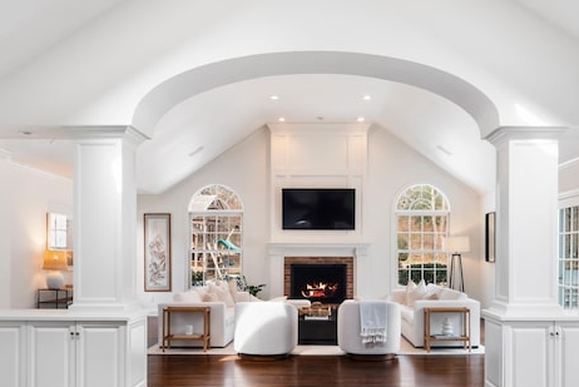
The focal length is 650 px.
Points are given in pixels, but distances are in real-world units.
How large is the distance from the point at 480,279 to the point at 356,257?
241 cm

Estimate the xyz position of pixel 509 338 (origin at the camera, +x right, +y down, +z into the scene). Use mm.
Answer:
(1800, 1190, 5262)

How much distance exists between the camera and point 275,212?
1204 cm

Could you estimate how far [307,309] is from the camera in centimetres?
893

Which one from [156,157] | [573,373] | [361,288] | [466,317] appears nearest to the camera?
[573,373]

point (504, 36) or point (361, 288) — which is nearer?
point (504, 36)

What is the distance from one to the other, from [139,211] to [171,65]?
731cm

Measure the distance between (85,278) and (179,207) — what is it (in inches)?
275

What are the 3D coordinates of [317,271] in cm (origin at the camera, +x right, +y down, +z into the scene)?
(53, 144, 1204)

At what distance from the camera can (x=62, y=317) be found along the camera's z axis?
5.36 m

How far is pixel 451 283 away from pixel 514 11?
7674 mm

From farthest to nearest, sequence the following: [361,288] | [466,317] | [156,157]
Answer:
[361,288]
[156,157]
[466,317]

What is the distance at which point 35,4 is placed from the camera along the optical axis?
15.5 ft

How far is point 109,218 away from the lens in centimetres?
545

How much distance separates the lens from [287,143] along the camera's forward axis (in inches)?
479

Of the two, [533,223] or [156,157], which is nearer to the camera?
[533,223]

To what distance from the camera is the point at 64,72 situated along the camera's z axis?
5.53 meters

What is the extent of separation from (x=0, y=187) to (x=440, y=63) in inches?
171

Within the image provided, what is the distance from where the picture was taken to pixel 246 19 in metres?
5.51

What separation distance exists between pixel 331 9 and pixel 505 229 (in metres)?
2.38

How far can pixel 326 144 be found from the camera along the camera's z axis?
39.9 ft

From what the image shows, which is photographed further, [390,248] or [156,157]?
[390,248]

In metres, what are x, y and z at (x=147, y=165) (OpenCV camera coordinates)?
(-2.18, -0.42, 10.02)
